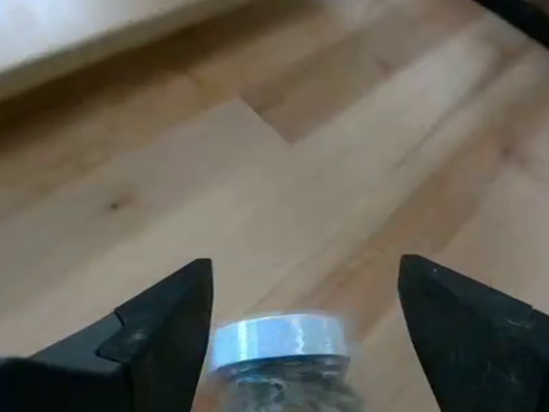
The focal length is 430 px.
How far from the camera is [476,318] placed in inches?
2.88

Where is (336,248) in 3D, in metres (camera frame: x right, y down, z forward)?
(0.028, 0.019, 0.195)

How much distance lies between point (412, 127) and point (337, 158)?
2.19 inches

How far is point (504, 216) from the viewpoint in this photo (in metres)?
0.23

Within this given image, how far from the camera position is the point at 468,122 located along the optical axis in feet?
0.85

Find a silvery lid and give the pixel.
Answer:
(279, 343)

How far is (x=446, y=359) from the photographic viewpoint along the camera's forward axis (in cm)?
8.4

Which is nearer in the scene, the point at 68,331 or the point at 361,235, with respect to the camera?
the point at 68,331

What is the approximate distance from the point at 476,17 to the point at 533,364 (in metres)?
0.33

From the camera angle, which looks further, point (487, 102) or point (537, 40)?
point (537, 40)

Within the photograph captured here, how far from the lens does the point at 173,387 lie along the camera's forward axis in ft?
0.25

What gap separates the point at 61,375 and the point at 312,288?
0.476 ft

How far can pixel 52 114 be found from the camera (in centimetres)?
19.8

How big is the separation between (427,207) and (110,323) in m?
0.18

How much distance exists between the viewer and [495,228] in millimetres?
221

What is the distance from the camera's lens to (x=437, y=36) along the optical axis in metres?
0.30

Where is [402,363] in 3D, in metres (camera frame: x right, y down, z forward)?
(0.051, 0.063, 0.173)

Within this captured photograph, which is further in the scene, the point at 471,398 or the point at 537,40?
the point at 537,40
